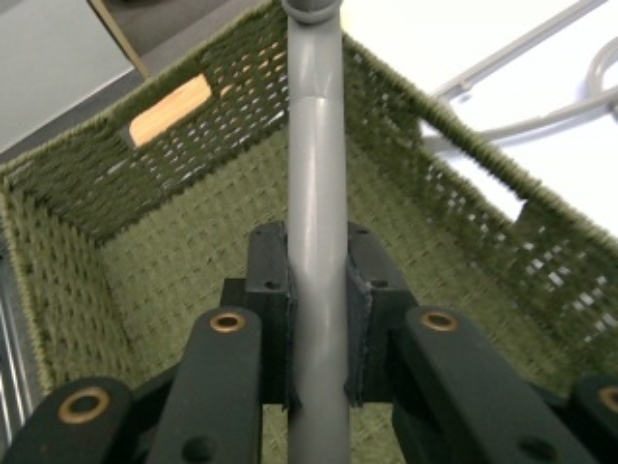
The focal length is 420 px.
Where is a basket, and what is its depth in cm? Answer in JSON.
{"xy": [132, 217], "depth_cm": 38.7}
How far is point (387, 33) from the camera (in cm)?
42.0
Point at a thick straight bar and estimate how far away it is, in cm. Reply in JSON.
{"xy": [317, 207], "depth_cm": 9.3}
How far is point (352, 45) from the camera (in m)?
0.263
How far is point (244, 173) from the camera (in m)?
0.378
